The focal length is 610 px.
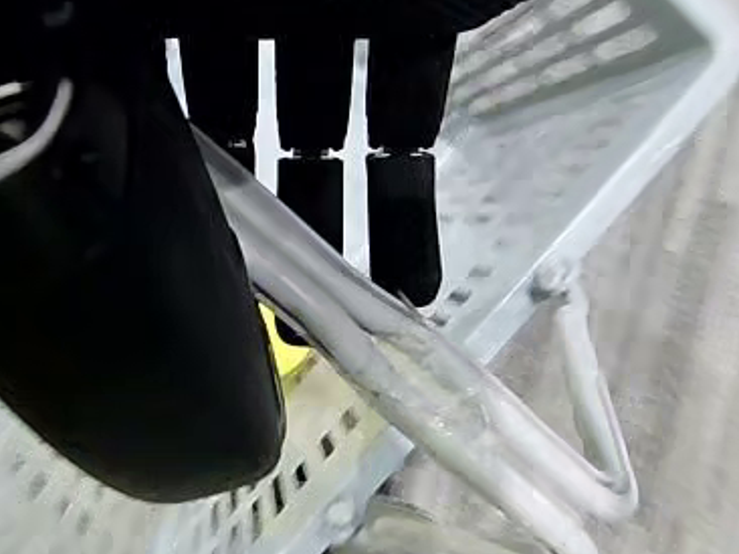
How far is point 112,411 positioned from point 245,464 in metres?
0.03

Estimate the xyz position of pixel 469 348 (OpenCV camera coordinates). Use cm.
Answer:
(3.5, 2.6, 23.6)

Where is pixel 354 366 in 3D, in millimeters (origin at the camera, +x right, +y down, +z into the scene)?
(-4, 18, 127)

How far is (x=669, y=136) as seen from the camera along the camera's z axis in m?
0.26

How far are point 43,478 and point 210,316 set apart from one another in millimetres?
268

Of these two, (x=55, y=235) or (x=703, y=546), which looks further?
(x=703, y=546)

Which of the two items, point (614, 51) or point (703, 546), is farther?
point (703, 546)

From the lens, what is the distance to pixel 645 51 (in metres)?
0.28

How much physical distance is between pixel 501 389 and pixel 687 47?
197 millimetres

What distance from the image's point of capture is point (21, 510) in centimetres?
26.5

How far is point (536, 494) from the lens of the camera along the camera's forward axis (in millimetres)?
160

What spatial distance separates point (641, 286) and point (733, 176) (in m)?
0.17

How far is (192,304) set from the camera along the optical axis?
2.75 inches

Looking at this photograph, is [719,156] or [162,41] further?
[719,156]

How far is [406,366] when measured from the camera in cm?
13.1

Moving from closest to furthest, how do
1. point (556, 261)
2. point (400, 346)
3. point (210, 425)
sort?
point (210, 425), point (400, 346), point (556, 261)

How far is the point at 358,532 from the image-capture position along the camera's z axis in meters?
0.22

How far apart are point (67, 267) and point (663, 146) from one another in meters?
0.25

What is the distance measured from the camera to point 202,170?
7.0 centimetres

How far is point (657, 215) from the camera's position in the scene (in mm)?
698

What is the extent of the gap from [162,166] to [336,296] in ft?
0.20

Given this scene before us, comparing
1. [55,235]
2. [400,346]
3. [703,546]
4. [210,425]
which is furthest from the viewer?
[703,546]

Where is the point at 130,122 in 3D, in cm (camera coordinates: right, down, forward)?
(-2.3, -1.5, 5.6)
